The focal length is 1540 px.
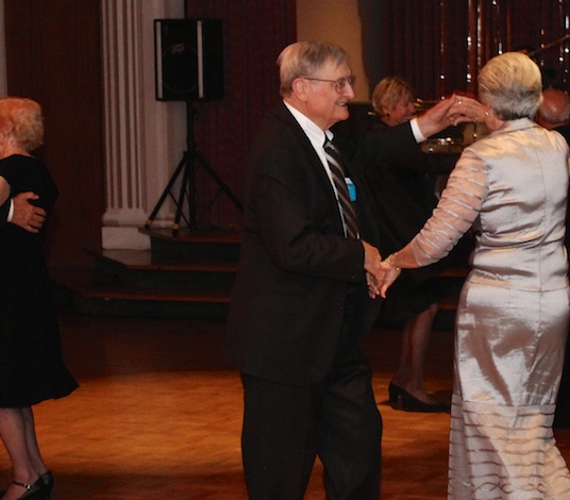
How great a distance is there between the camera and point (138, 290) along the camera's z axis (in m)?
10.9

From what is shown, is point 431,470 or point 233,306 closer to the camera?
point 233,306

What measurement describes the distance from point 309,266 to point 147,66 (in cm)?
830

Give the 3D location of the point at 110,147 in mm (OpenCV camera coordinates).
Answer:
(-1375, -807, 12120)

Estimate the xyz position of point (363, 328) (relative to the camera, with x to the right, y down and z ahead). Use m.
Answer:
(0.21, 0.21, 4.11)

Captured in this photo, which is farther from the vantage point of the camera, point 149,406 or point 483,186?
point 149,406

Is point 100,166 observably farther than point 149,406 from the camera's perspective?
Yes

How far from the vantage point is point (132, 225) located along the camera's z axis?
11980 mm

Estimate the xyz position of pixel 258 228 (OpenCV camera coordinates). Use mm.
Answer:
(-67, -56, 3970)

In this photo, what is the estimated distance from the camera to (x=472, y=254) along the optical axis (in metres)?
4.07

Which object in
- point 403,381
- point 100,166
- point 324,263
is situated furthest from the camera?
point 100,166

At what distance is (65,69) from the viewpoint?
12.3 metres

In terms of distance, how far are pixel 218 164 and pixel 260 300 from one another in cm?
848

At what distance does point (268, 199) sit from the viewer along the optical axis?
3914mm

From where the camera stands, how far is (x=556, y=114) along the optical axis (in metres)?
5.94

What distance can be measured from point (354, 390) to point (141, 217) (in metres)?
7.98

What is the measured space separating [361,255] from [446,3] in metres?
10.7

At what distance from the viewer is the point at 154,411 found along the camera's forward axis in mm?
7302

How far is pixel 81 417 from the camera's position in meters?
7.19

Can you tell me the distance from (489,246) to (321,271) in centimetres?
44

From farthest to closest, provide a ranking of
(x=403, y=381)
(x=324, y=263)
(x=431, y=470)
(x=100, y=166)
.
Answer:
(x=100, y=166) > (x=403, y=381) > (x=431, y=470) > (x=324, y=263)

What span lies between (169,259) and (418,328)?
185 inches

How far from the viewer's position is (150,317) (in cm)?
1069
